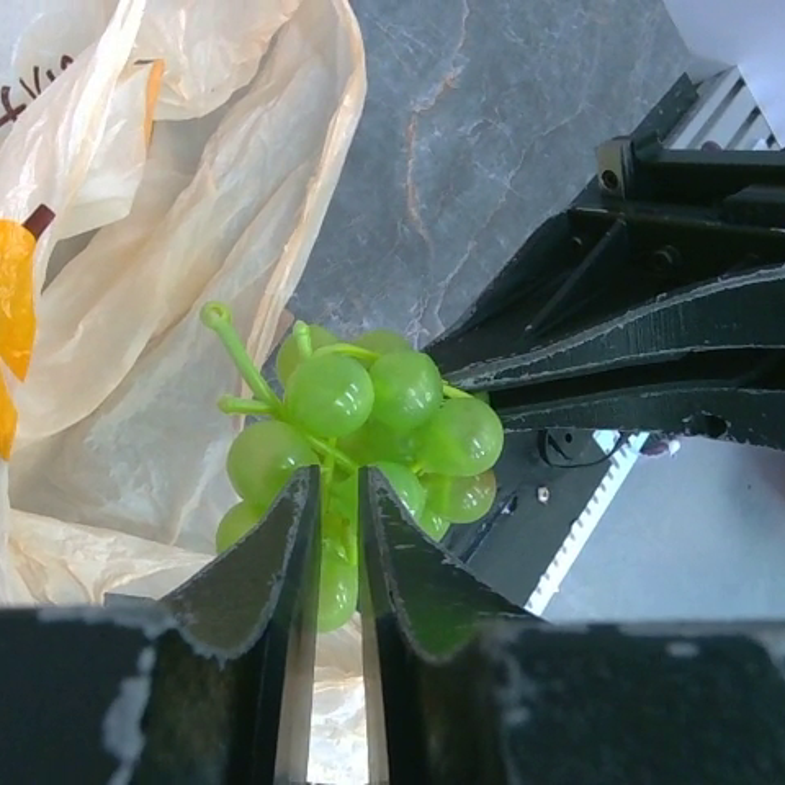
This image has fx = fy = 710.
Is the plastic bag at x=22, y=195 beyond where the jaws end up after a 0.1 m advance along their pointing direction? no
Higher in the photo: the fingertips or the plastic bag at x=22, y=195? the plastic bag at x=22, y=195
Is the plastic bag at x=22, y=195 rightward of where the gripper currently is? no
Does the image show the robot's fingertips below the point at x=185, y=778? no
